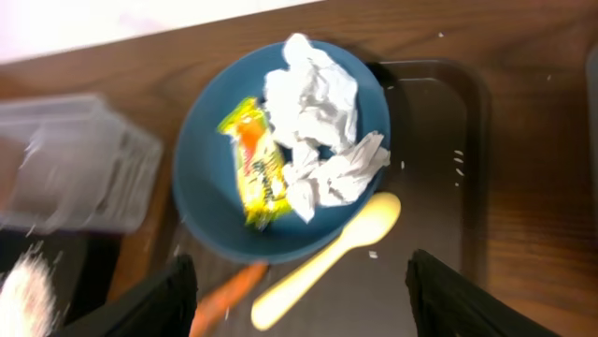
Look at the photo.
The spoon @ (370, 225) lies roughly 0.17 metres from the fingertips.
The tool-frame vertical offset from the gripper line to the dark brown serving tray @ (356, 305) comes out to 0.13 metres down.
The lateral move that lines the hand up with the white tissue @ (310, 92) is 0.01 metres right.
Distance from the claw tips to the large blue bowl @ (206, 195) is estimated at 0.22 metres.
With respect to the fingers, the dark brown serving tray @ (356, 305) is located on the right.
Depth-wise, along the approach, the dark brown serving tray @ (356, 305) lies in front of the fingers by 0.10 metres.
